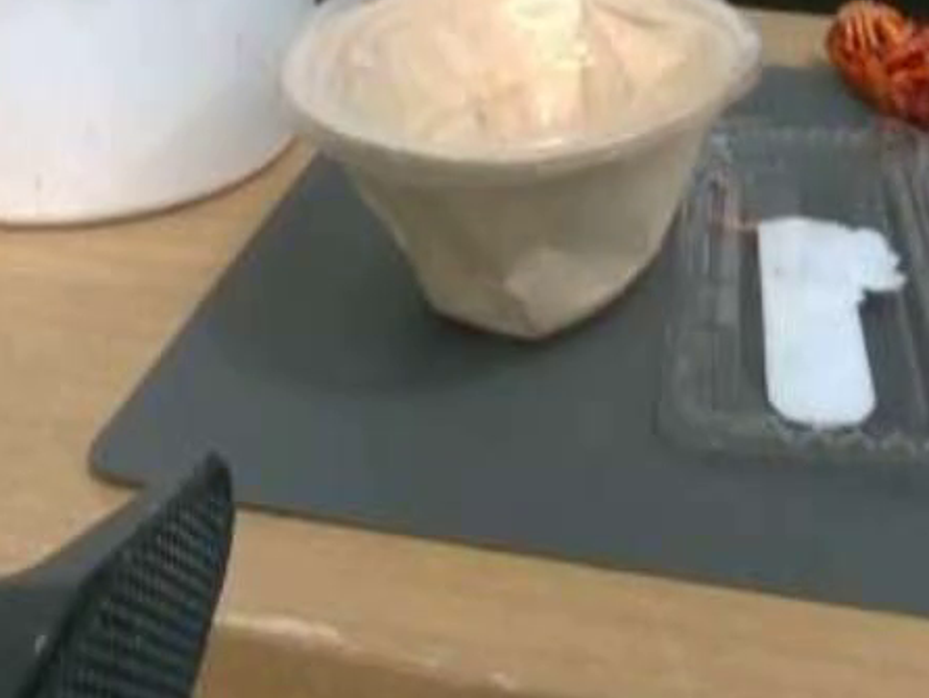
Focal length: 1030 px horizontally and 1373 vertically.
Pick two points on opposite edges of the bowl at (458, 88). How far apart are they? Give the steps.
Real size ≈ 13.4 cm
Opposite edges: (318, 9), (674, 210)
Size in the image = √((674 - 318)² + (210 - 9)²) = 409 px
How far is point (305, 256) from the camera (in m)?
0.39
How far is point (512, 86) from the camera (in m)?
0.42
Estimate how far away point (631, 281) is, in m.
0.37
